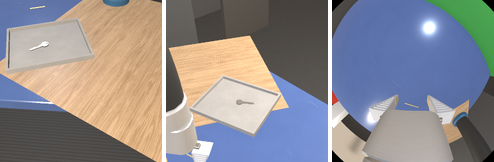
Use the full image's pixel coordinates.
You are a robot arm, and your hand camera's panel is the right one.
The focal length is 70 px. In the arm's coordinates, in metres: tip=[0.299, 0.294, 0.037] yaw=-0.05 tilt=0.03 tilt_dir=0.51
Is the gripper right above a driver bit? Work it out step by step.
Driver bit: at (411, 105)
Where the gripper would land: (412, 91)
Gap right in the image ≈ -0.005 m
Gap up in the image ≈ -0.051 m
Image right, in the arm's axes = (cos(yaw), sin(yaw)) = (cos(-0.05), sin(-0.05)) = (0.999, -0.050)
Image up, in the arm's axes = (-sin(yaw), cos(yaw)) = (0.050, 0.999)
Move = gap right * image right + gap up * image up = -0.005 * (0.999, -0.050) + (-0.051) * (0.050, 0.999) = (-0.008, -0.051) m
Target = tip + move = (0.299, 0.294) + (-0.008, -0.051) = (0.291, 0.243) m
Length of the move = sqrt((-0.008)^2 + (-0.051)^2) = 0.052 m
Lined up (within 0.02 m)? 0.052 >= 0.02, so no
